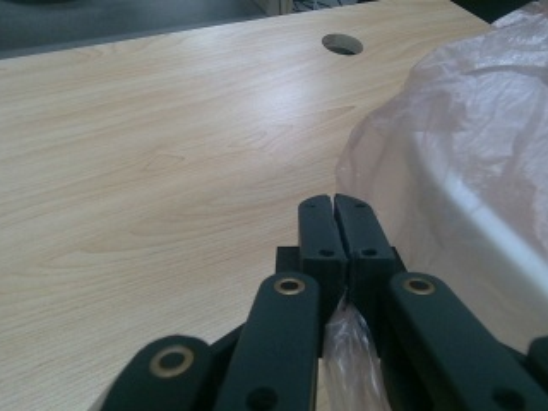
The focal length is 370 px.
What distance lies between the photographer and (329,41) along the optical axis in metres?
0.430

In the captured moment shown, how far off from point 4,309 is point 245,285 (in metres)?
0.131

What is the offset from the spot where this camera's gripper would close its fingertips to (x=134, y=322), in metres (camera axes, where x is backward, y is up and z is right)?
(-0.097, -0.058, -0.093)

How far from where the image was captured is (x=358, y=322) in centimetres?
8.0

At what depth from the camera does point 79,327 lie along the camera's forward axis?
205mm

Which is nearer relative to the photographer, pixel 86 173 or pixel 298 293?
pixel 298 293

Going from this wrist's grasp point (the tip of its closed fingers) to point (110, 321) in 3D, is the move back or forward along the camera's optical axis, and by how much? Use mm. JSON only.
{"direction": "forward", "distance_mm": 96}

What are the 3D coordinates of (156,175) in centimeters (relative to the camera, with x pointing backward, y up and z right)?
(-27.8, 2.2, -8.6)

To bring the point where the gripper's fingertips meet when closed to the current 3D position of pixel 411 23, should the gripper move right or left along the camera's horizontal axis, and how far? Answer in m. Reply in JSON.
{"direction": "right", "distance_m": 0.169}

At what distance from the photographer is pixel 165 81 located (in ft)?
1.153

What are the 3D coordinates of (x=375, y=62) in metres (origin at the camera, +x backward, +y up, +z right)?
(-0.413, 0.162, 0.115)

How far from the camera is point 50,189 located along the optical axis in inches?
10.28

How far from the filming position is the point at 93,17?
1570 mm

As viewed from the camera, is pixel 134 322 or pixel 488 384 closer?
pixel 488 384

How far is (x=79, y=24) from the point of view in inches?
59.89

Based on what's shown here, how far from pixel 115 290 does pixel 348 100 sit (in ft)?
0.869

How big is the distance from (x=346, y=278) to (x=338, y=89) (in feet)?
1.051

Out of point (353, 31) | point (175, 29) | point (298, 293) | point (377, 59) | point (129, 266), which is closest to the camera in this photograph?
point (298, 293)

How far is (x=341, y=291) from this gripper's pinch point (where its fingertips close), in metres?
0.033

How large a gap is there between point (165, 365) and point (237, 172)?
23.4 centimetres

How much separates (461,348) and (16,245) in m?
0.257

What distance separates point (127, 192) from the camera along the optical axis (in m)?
0.265

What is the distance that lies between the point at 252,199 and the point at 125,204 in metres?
0.087

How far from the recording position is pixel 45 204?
25.3cm

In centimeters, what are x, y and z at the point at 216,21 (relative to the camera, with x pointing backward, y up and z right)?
(-166.3, 82.4, -25.5)

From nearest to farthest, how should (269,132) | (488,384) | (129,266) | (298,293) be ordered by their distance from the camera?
(488,384), (298,293), (129,266), (269,132)

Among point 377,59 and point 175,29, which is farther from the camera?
point 175,29
